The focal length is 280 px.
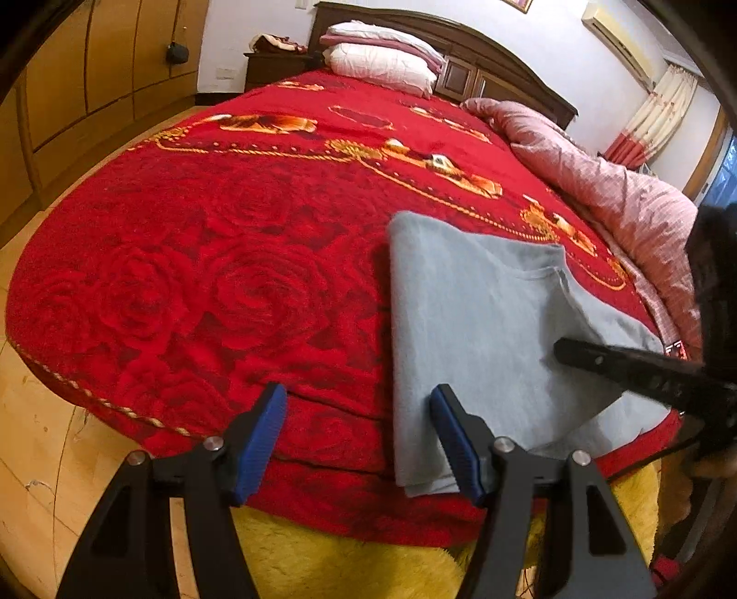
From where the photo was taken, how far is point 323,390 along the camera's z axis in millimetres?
140

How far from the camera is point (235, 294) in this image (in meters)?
0.157

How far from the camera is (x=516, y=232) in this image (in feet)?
0.998

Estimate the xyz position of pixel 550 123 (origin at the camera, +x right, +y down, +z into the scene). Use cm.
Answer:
(77.0, -75.5, 72.5)

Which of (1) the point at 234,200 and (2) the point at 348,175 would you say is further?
(2) the point at 348,175

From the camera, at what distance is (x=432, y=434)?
12.1cm

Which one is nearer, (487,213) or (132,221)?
(132,221)

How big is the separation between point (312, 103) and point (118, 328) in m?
0.618

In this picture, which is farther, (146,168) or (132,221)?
(146,168)

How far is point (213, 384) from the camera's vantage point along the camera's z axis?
12.7 cm

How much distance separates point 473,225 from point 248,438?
0.941ft

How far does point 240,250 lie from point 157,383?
0.101 metres

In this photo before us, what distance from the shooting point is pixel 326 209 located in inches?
8.75

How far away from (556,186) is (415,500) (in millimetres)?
902

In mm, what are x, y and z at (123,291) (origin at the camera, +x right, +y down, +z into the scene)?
(-150, -15, 136)

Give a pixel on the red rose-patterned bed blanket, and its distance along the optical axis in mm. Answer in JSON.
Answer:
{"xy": [207, 276], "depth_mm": 158}

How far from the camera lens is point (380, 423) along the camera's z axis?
13.8 cm

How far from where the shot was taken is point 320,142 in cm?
32.3
